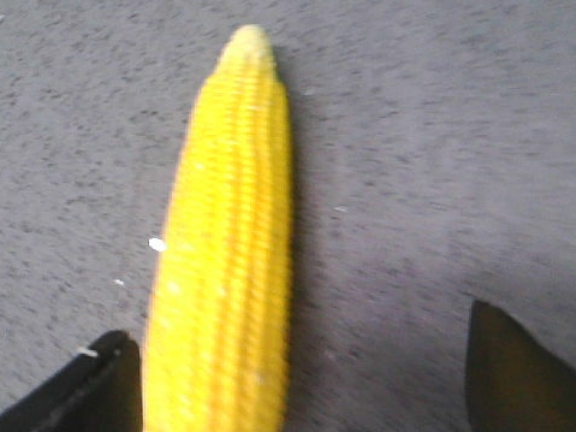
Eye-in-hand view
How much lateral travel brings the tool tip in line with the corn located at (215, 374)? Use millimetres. left: 30 millimetres
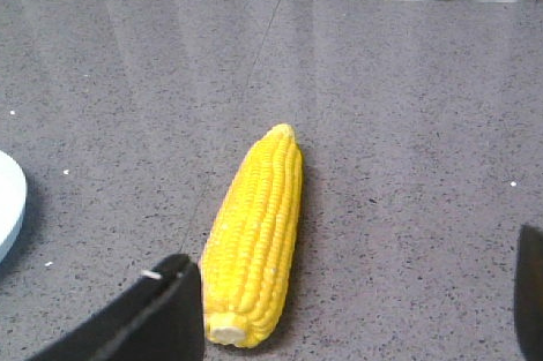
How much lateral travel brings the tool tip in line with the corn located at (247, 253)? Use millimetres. left: 60 millimetres
